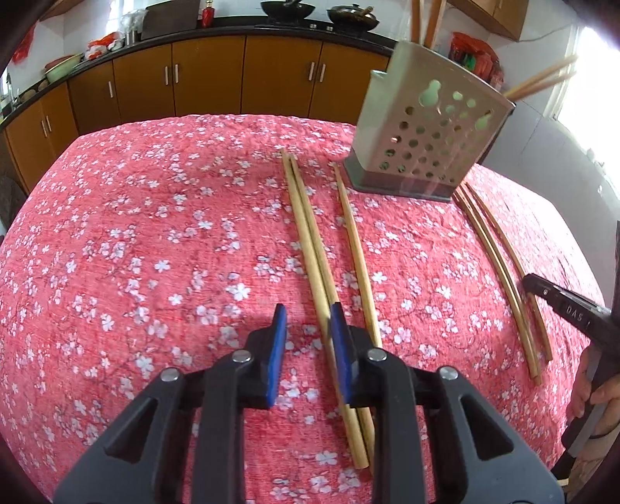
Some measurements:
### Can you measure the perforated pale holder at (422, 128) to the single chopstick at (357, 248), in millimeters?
Looks like 117 millimeters.

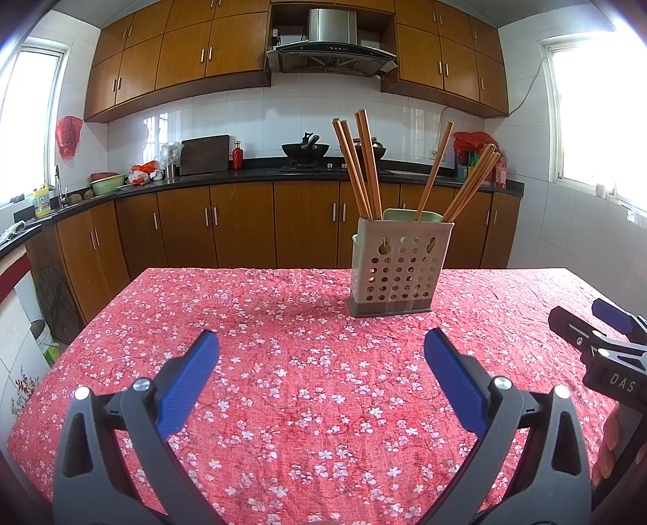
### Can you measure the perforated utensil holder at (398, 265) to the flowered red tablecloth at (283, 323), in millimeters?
Looks like 175 millimeters.

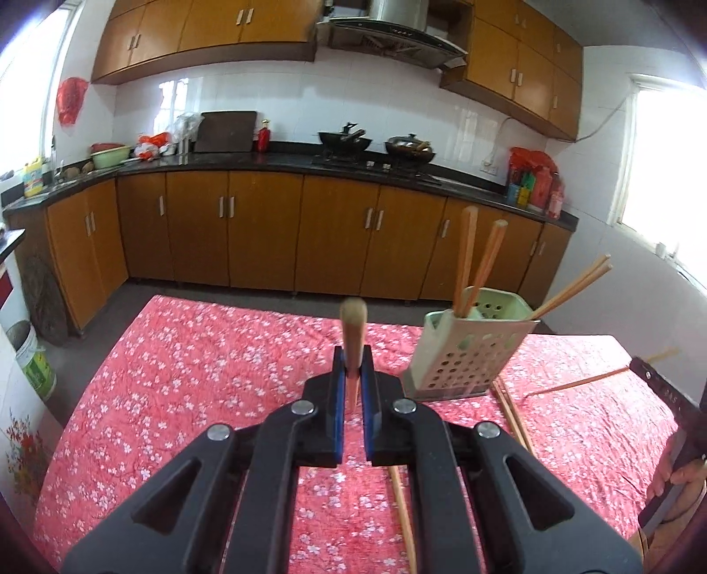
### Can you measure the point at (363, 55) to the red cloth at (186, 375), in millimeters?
Looks like 1995 millimeters.

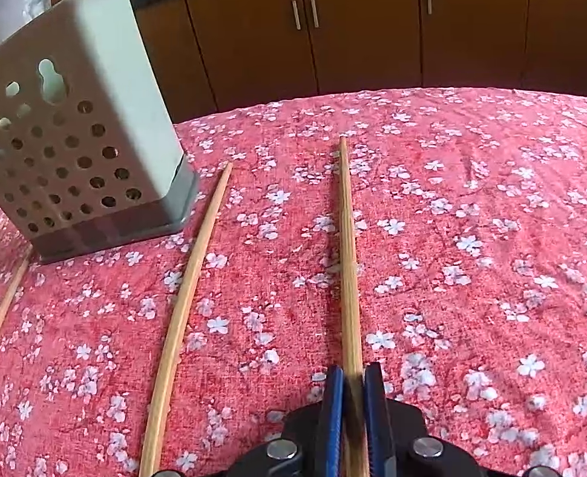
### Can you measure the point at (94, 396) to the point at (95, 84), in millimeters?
Looks like 141 millimeters.

